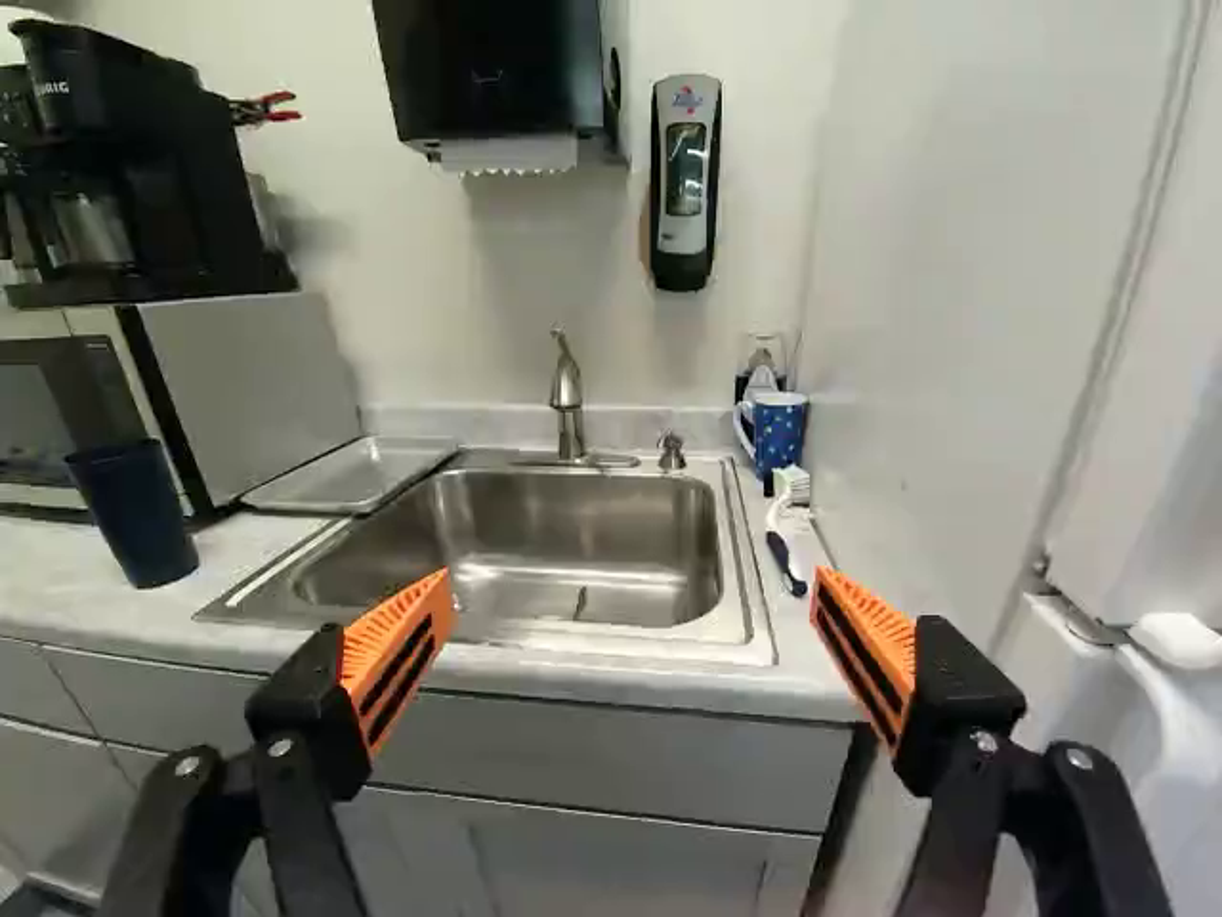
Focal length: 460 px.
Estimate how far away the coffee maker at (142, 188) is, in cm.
59.8
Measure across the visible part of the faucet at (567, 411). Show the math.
Real span ≈ 23.1 cm
Endpoints: (564, 333), (569, 459)
Apparent span = sqrt((569 - 564)^2 + (459 - 333)^2) = 126 px
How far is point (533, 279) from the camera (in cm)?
88.6
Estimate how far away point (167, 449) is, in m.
0.615
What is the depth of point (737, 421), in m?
0.834
